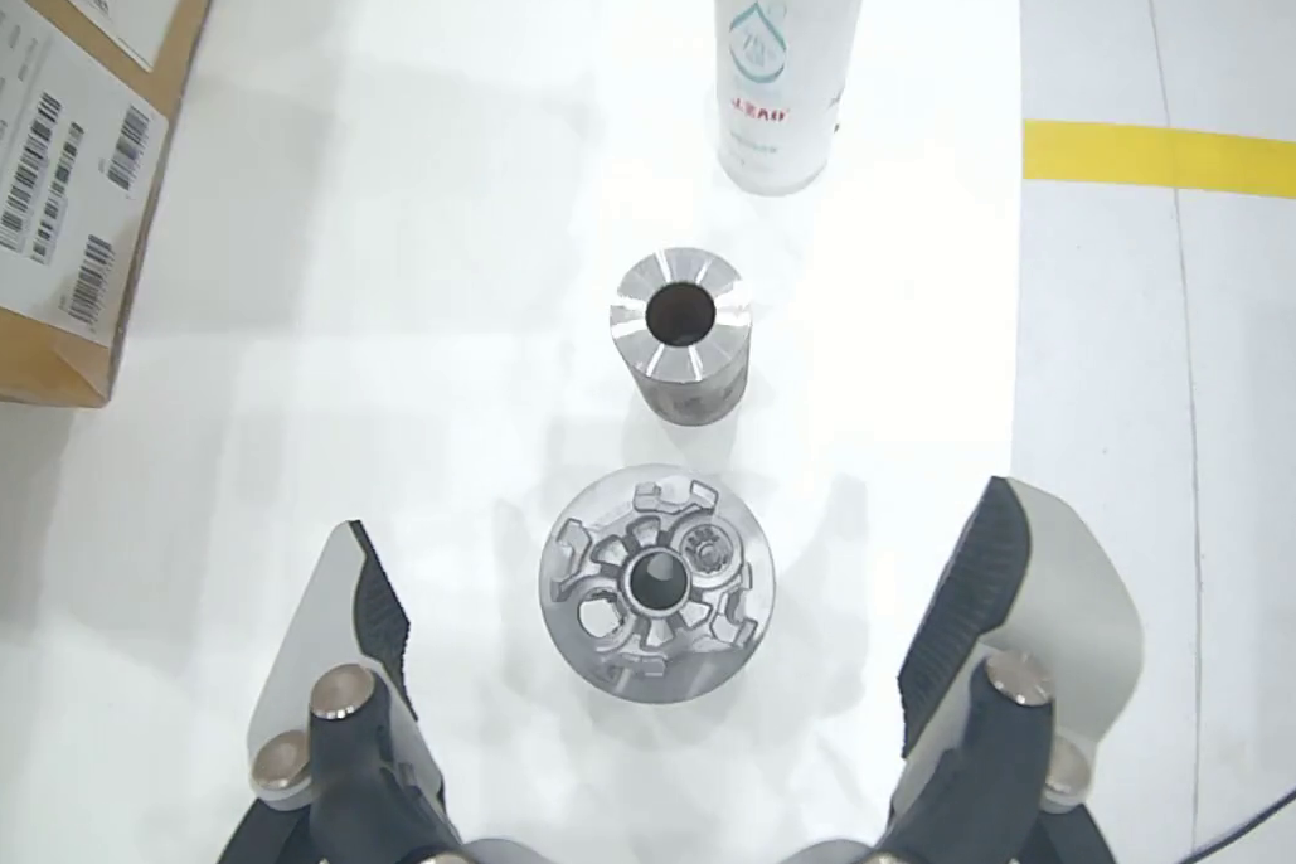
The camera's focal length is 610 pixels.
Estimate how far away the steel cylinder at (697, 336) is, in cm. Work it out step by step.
Actual span ~ 3.7 cm
Edges: (611, 330), (749, 341)
Span in the image = sqrt((749 - 611)**2 + (341 - 330)**2) = 138 px
Depth = focal length * actual span / span in the image = 610 * 3.7 / 138 = 16.4 cm
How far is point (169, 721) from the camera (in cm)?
21.6
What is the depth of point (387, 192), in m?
0.232
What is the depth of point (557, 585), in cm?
15.4
